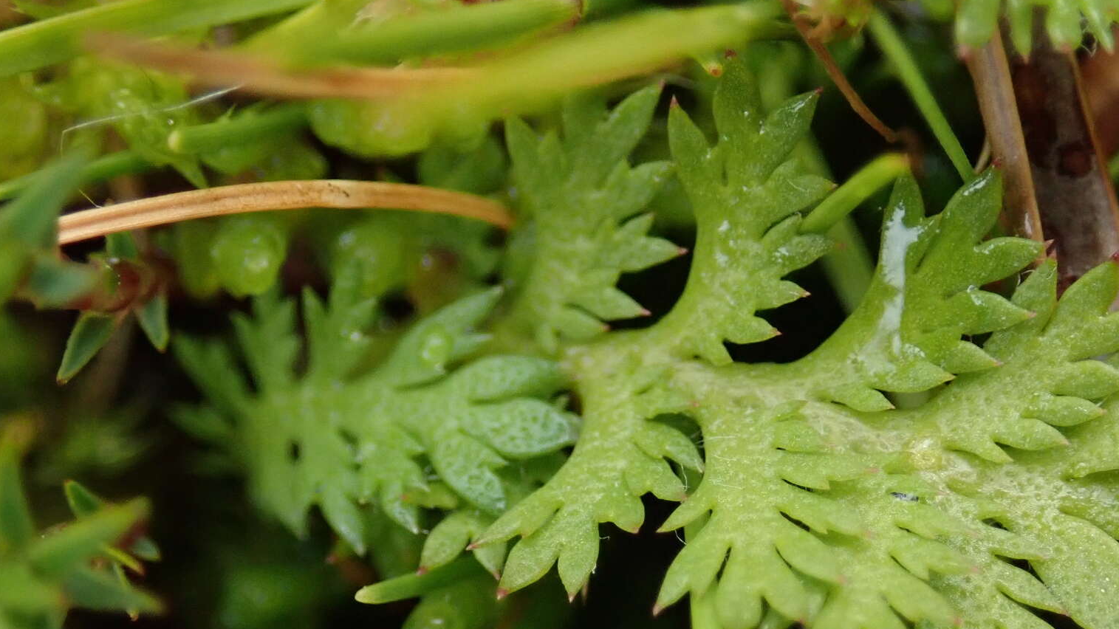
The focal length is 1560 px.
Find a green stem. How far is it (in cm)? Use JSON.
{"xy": [605, 57], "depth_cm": 3.6}
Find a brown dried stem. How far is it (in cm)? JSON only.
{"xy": [276, 198], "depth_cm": 4.6}
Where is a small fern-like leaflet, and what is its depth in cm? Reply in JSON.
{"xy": [371, 410], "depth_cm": 4.8}
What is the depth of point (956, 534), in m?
0.042
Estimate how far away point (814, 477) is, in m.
0.043
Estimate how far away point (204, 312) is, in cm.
5.5
